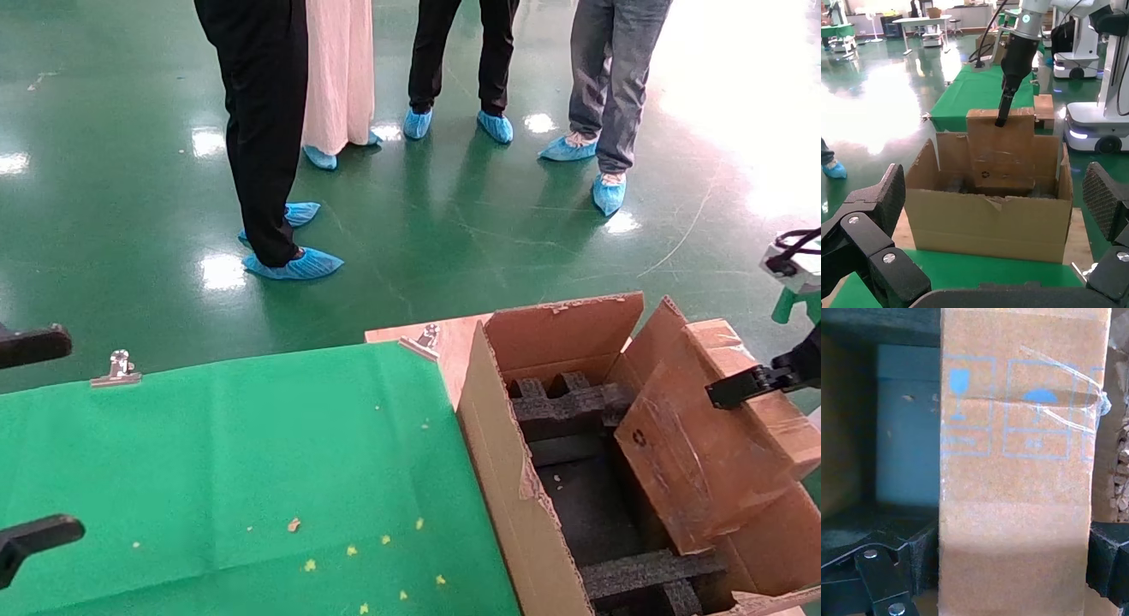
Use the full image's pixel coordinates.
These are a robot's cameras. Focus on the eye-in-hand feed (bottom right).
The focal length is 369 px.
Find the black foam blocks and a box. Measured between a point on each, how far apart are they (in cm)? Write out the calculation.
Black foam blocks: at (871, 314), depth ≈ 35.8 cm
Box: at (1018, 496), depth ≈ 12.3 cm
Difference across the image ≈ 21.4 cm
Depth difference = 35.8 - 12.3 = 23.5 cm
Distance = sqrt(difference across the image^2 + depth difference^2) = sqrt(21.4^2 + 23.5^2) = 31.8 cm
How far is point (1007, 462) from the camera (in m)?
0.121
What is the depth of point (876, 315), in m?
0.358
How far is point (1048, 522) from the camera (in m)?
0.125
